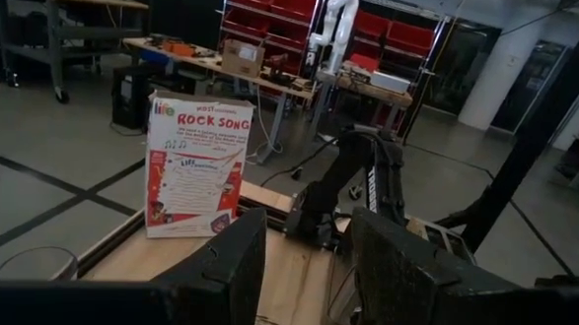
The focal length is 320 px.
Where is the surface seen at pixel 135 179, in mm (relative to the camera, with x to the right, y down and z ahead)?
(-1173, 132, 2410)

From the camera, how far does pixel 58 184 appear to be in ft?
6.989

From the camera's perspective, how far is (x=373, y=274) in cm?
8.9

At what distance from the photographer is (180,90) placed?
10.147 ft

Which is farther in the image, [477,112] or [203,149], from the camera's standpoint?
[477,112]

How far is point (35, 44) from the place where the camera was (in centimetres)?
330.5

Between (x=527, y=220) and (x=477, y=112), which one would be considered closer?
(x=527, y=220)

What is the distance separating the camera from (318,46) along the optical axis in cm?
274.4

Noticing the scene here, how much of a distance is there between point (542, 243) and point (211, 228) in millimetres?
3546

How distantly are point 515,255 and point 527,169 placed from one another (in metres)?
2.680

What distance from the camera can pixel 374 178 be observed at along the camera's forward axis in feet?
1.572

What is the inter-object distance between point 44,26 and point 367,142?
4.015 m

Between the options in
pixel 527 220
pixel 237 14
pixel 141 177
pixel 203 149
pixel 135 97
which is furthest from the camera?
pixel 237 14

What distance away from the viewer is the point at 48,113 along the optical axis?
2996 millimetres

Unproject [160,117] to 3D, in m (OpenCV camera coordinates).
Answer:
(-0.241, -0.084, 0.594)

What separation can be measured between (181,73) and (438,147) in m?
3.903

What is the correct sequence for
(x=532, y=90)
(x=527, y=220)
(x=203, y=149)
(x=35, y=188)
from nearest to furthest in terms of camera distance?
1. (x=203, y=149)
2. (x=35, y=188)
3. (x=527, y=220)
4. (x=532, y=90)

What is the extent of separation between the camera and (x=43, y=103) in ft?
10.290

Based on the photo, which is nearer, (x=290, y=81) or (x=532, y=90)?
(x=290, y=81)

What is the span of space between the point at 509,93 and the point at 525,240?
10.891 ft

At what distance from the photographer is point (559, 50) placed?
4.959 m

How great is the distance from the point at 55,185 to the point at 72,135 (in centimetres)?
81.0

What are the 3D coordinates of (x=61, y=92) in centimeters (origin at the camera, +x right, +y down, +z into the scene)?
(-234.0, -72.4, 323.6)
